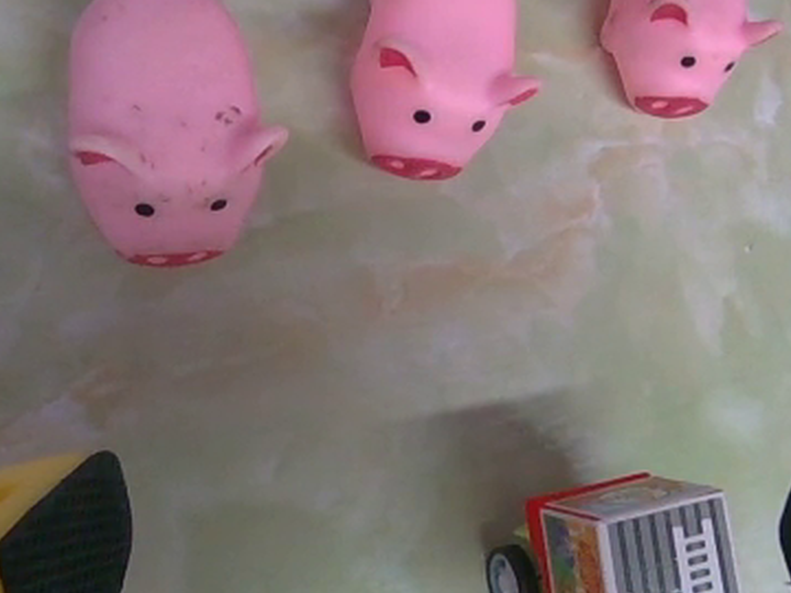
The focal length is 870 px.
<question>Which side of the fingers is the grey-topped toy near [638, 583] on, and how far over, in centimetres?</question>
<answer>Probably 2.8 centimetres to the right.</answer>
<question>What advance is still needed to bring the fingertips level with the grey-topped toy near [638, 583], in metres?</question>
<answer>About 0.018 metres along the axis.</answer>
